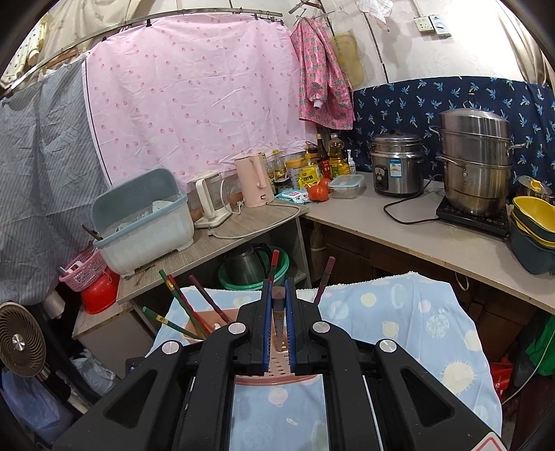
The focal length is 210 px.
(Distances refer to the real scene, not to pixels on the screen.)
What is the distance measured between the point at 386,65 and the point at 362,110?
341 millimetres

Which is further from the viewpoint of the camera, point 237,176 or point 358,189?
point 237,176

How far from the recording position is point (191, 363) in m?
0.062

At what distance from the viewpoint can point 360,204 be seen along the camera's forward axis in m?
0.847

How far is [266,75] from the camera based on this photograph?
0.998 m

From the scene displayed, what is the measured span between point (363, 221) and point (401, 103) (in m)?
0.687

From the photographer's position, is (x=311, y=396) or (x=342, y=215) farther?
(x=342, y=215)

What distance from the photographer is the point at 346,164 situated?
42.77 inches

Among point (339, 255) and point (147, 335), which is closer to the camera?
point (147, 335)

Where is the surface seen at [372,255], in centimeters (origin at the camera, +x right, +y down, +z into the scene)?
(36.0, 8.5, 77.7)

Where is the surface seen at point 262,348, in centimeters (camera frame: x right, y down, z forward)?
(-0.6, 4.1, 7.0)

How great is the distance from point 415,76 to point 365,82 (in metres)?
0.334

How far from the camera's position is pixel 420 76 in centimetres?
69.7

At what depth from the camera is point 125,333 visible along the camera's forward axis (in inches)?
24.47

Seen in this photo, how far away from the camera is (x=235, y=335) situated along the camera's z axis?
71mm

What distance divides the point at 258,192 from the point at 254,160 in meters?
0.155

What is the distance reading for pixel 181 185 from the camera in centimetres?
90.0
